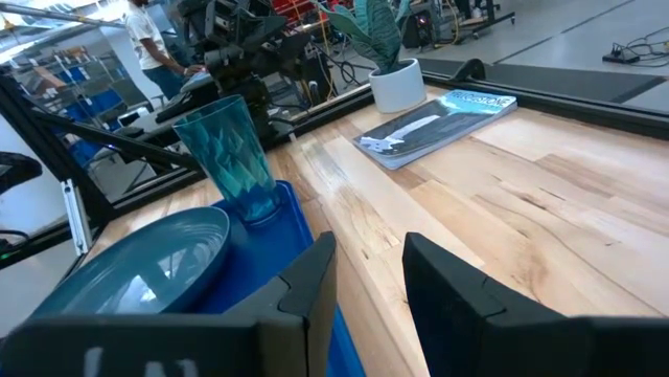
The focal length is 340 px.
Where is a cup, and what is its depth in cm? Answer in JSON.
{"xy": [214, 130], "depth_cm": 37.4}
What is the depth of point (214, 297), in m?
0.356
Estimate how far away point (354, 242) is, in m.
0.355
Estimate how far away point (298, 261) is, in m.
0.084
